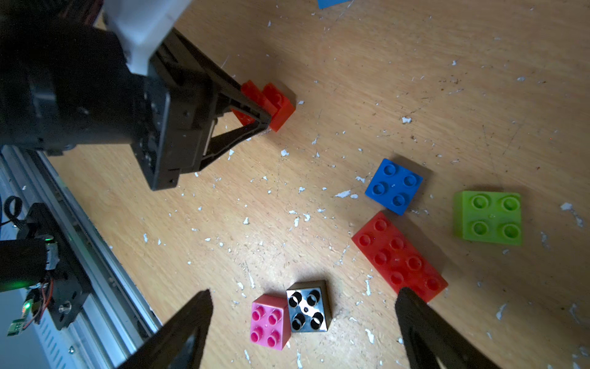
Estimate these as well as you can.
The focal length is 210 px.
The horizontal and vertical correction to target the pink brick at pixel column 270, row 321 is 24 mm to the left and 88 mm down.
The TCP, moving up or down in the tool frame to center on the blue brick at pixel column 394, row 185, needs to go 15 mm up.
Right now, the black brick at pixel column 308, row 309 is 88 mm from the gripper tips.
From the end effector fingertips to the red oblong brick at pixel column 399, row 255 it is 94 mm.
Viewed through the wrist-mounted camera, the green brick at pixel column 490, row 217 is displaced vertically from the gripper's boresight by 7 mm up.
